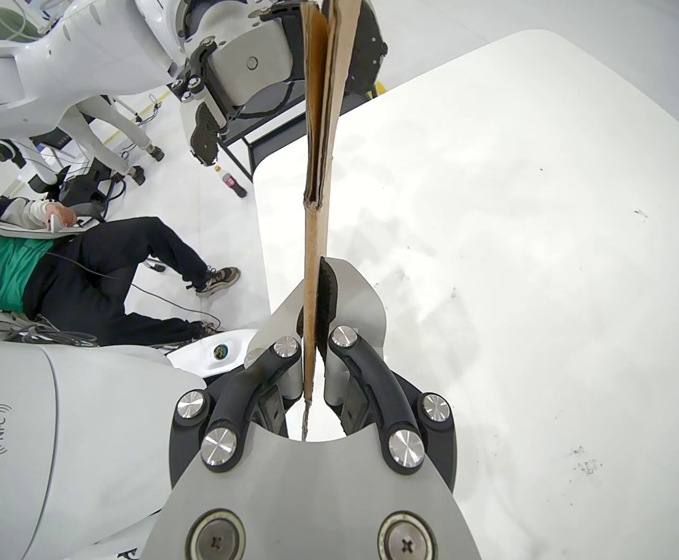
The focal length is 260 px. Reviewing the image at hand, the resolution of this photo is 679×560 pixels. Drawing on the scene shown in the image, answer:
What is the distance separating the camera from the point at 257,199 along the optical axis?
1.559 feet

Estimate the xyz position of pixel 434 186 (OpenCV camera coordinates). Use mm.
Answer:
(162, -128, 351)

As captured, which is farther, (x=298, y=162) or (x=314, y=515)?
(x=298, y=162)

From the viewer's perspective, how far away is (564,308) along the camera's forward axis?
243 mm

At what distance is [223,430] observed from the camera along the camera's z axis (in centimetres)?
6.1

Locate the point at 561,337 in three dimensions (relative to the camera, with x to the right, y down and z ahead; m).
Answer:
(0.244, 0.060, 0.236)

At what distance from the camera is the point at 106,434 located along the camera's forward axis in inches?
9.25

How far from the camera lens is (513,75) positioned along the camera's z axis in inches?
14.14

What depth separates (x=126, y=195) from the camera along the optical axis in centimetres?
224.0

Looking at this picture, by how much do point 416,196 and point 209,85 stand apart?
28.6 cm

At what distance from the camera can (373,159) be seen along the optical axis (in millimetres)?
410

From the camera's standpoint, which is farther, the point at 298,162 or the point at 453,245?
the point at 298,162

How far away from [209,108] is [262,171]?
1.148 feet

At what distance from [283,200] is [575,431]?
47.7cm

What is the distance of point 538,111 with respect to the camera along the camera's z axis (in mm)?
324

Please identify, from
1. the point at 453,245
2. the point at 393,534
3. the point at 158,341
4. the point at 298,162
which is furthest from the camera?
the point at 158,341

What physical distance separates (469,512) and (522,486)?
5.5 cm

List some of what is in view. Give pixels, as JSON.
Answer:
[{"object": "carton", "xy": [316, 212]}]
